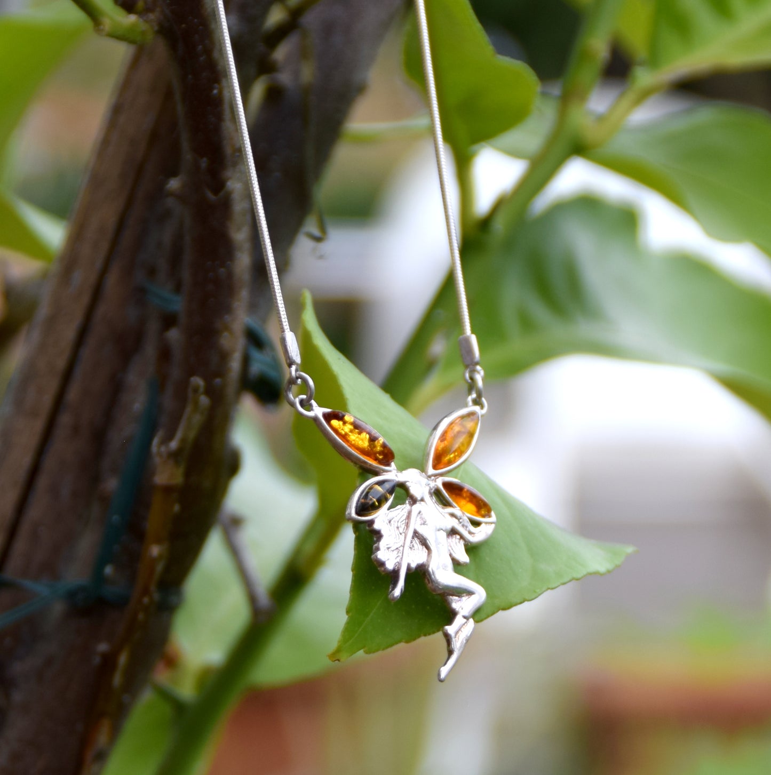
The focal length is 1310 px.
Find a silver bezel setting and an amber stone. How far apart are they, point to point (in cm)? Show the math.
Silver bezel setting: at (345, 446), depth: about 18.9 cm
Amber stone: at (359, 437), depth: about 18.9 cm
Difference in the image plane: about 0.2 cm
Depth difference = 18.9 - 18.9 = 0.0 cm
Straight-line distance = sqrt(difference in the image plane^2 + depth difference^2) = sqrt(0.2^2 + 0.0^2) = 0.2 cm
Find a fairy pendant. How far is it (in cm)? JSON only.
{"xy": [421, 512], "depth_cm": 19.2}
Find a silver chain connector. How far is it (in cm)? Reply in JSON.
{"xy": [302, 398], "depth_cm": 19.5}
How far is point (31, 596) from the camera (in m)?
0.211
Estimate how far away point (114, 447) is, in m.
0.210
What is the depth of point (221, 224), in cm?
18.0
